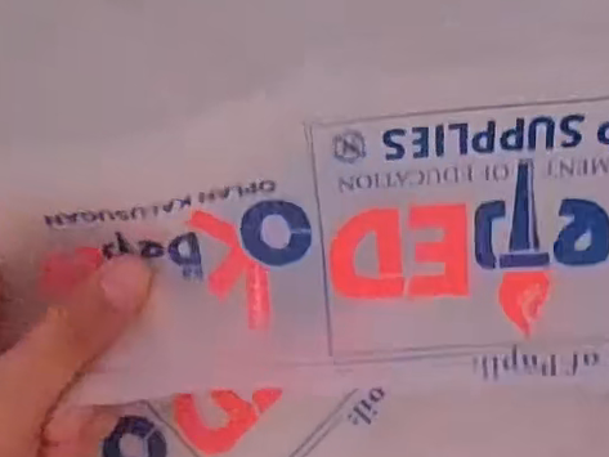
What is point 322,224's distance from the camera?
266mm

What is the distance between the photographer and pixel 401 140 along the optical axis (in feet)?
0.83

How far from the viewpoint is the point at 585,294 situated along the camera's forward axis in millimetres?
263

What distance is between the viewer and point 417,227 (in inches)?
10.38

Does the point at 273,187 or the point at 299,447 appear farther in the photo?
the point at 299,447

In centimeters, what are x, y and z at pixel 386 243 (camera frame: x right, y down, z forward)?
(2.9, 0.5, 26.5)

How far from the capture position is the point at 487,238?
0.26 meters

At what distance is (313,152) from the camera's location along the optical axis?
25.4 centimetres

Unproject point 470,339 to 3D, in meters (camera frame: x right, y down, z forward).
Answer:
(0.060, 0.040, 0.270)

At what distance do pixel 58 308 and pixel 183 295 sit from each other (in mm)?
41

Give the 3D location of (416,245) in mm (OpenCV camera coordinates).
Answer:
(39, 6, 265)

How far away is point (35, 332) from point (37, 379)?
0.01 m

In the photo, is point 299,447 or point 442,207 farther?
point 299,447

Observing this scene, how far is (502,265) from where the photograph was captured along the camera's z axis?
265 millimetres

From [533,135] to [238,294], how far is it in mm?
114

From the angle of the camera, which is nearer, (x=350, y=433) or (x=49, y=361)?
(x=49, y=361)

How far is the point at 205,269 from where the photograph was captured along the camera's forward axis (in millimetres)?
272

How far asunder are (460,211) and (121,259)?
0.12 meters

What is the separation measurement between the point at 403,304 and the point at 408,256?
0.02 metres

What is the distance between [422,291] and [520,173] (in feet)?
0.17

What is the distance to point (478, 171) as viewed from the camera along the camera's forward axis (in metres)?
0.26
